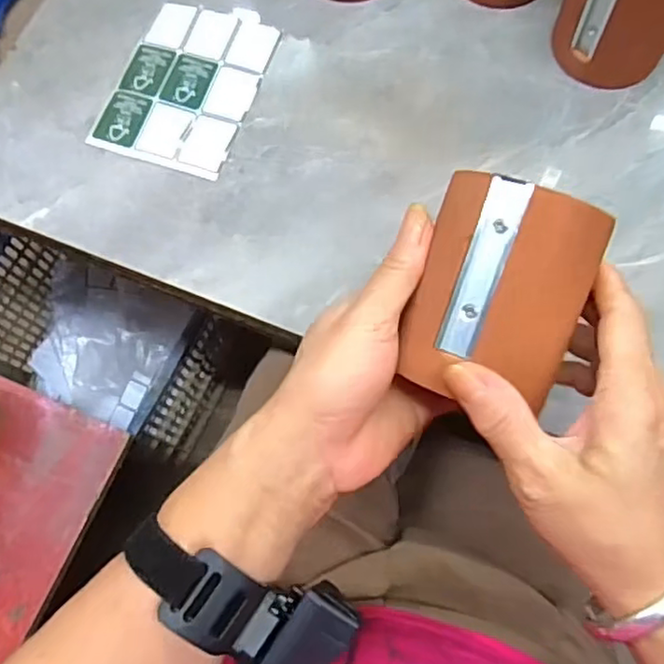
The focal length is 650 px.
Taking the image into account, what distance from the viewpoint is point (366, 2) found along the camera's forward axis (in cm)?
50.8

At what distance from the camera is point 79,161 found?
47.3 cm

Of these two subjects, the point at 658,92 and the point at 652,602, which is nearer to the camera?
the point at 652,602

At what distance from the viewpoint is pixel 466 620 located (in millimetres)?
423

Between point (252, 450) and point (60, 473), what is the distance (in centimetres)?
45.1

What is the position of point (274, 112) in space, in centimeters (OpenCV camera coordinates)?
(-4.2, -15.9, 47.7)

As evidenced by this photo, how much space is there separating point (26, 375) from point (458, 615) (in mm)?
948

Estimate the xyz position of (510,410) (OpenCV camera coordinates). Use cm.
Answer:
(7.5, 3.3, 26.9)

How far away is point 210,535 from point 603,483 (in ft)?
0.552

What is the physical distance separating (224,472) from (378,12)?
38.3 cm

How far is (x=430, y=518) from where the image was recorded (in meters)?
0.532

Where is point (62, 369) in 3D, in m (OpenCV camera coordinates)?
(-0.459, 0.065, 1.106)

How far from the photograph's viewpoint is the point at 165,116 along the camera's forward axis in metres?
0.480

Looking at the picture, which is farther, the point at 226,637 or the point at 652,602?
the point at 226,637

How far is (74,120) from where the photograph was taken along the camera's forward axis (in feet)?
1.589

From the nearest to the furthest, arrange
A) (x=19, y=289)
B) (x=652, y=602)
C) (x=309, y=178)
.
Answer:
(x=652, y=602) → (x=309, y=178) → (x=19, y=289)

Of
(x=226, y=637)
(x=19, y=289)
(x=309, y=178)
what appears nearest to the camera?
(x=226, y=637)

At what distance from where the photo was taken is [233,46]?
496 millimetres

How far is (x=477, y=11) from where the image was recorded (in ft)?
1.631

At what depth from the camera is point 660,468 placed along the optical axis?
261mm

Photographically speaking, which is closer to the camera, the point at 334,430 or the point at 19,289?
the point at 334,430

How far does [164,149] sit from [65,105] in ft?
0.287

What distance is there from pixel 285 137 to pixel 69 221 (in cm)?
16.2
